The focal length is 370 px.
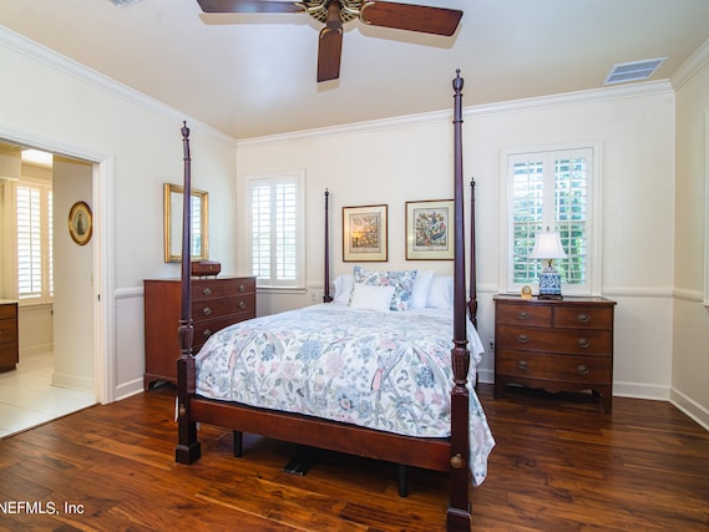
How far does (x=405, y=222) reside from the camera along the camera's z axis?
13.8 feet

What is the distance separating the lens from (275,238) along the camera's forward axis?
15.7 feet

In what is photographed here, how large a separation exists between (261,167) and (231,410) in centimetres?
344

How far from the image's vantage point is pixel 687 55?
2.97m

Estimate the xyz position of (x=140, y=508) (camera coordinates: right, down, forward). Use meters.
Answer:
(-1.09, 1.24, 1.88)

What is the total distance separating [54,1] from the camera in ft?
7.36

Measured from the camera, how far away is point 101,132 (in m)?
3.21

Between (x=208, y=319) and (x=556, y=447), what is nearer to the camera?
(x=556, y=447)

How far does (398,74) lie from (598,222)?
90.9 inches

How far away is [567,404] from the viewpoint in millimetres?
3349

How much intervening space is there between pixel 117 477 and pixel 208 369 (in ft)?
2.50

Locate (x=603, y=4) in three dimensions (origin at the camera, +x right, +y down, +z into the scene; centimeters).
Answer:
(154, -162, 236)

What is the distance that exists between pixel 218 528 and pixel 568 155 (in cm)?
403

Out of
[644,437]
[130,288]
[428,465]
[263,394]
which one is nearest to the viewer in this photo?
[428,465]

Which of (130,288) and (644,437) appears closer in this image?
(644,437)

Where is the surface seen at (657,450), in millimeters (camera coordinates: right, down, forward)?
(1993, 1216, 2526)

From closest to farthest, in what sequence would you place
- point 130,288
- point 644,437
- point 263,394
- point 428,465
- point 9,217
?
point 428,465 → point 263,394 → point 644,437 → point 130,288 → point 9,217

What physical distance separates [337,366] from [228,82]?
8.92 feet

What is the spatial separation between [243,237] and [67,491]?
336 centimetres

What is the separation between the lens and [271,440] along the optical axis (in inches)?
105

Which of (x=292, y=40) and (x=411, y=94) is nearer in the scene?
(x=292, y=40)

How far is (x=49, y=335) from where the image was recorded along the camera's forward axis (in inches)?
203

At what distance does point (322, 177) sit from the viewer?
4.57 metres
